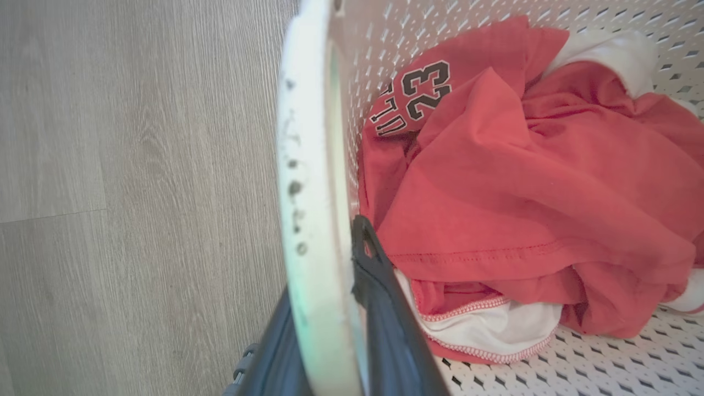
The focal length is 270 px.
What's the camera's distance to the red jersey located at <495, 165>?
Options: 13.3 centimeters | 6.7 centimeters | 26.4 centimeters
13.3 centimeters

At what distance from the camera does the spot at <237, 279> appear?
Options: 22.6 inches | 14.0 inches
14.0 inches

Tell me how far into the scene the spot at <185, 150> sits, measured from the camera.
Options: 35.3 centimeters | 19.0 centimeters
35.3 centimeters

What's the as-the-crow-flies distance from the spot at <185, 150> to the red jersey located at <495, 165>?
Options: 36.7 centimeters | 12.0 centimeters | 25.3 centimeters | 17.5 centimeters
36.7 centimeters

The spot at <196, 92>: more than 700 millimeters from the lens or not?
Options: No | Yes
No

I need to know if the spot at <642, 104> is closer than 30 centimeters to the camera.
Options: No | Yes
Yes

